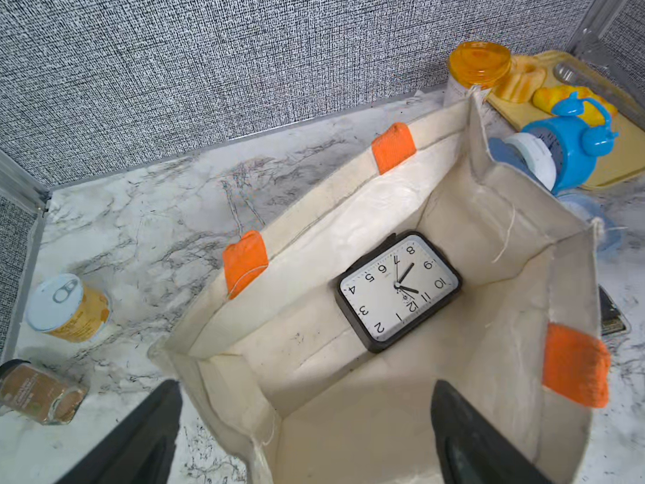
fingertip approach offset of the black alarm clock: 261 millimeters.
side shift to align with the black alarm clock: 138 millimeters right.
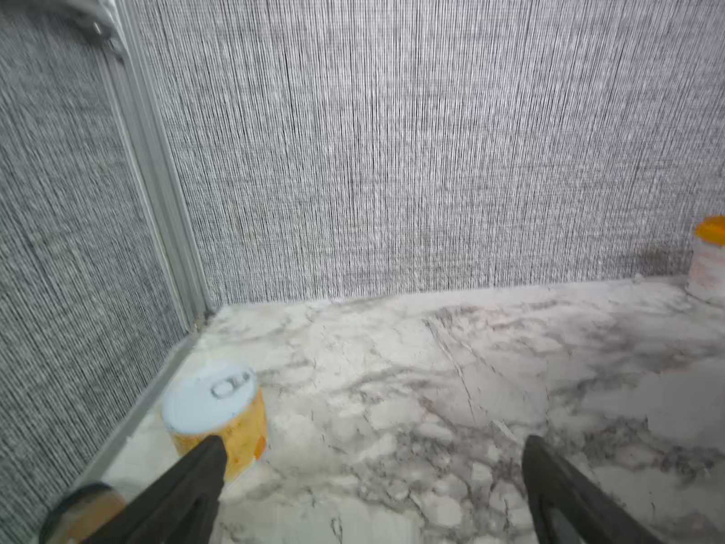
fingertip approach offset of the yellow can: 104 millimeters.
side shift to align with the yellow can: 118 millimeters left.
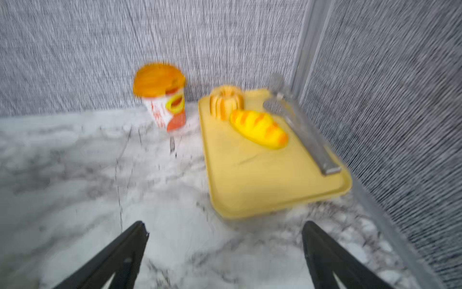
fingertip approach offset of the bread roll: 226 millimeters.
side shift to align with the bread roll: 62 millimeters right.
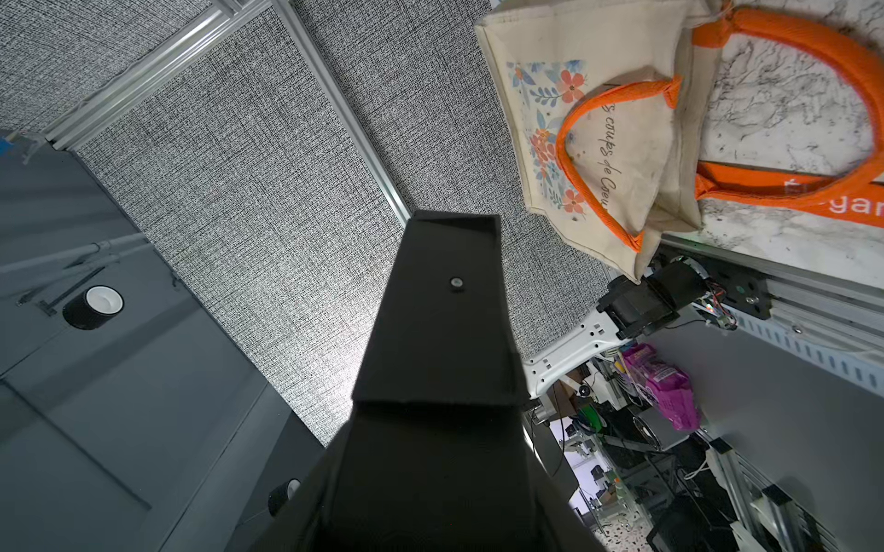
fingertip approach offset of the canvas bag at pixel (631, 158): 340 millimeters.
side shift to align with the canvas bag at pixel (631, 158): 246 millimeters right.
